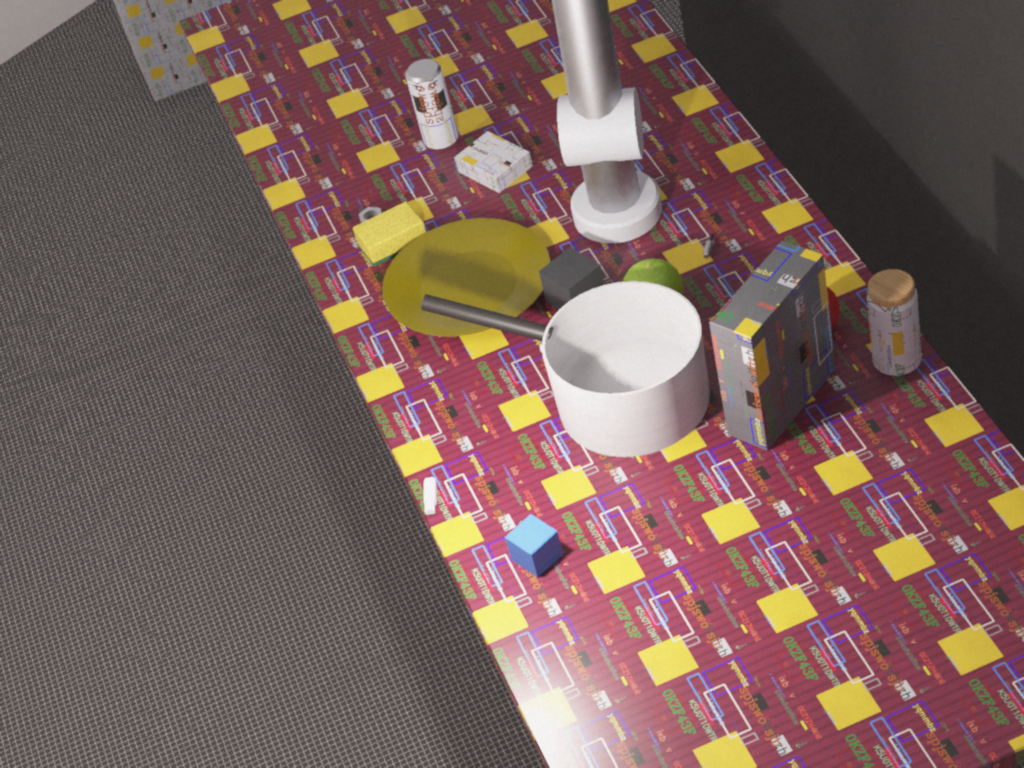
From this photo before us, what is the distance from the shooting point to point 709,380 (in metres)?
2.704

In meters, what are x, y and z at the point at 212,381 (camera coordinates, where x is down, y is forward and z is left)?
(-0.005, 3.949, 0.561)

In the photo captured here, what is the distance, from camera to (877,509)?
8.223ft

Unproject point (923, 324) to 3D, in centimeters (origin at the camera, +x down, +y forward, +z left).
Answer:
(-9.3, 329.1, -64.3)

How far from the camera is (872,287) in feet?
8.443

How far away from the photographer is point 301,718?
336.3 cm

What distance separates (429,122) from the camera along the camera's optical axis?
309.4 cm

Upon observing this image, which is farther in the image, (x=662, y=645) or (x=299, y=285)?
(x=299, y=285)

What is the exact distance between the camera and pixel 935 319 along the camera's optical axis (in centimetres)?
323.0

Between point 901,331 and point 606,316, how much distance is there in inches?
15.06

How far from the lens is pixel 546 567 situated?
2.533 meters

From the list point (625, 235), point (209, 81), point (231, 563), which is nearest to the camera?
point (625, 235)

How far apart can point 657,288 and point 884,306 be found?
0.961 feet

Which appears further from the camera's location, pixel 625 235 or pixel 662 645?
pixel 625 235

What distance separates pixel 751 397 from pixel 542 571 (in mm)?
328

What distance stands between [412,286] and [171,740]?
936 mm

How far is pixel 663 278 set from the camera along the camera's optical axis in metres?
2.751
